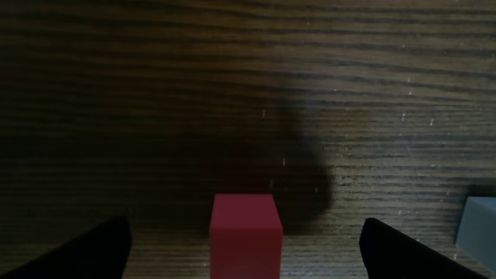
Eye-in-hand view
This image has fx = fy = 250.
which way in the cam pic up or down so the jaws face the red cube
Up

